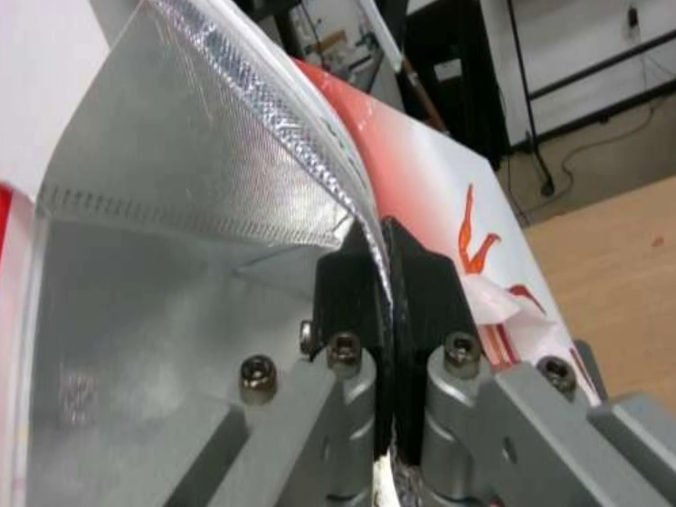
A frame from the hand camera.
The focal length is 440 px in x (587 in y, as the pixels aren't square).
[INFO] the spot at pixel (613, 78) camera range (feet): 7.9
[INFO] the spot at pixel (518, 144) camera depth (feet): 8.6
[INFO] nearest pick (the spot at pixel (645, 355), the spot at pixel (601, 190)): spot at pixel (645, 355)
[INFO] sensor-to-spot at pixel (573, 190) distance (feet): 7.1
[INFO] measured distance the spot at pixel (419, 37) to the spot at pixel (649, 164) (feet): 4.2
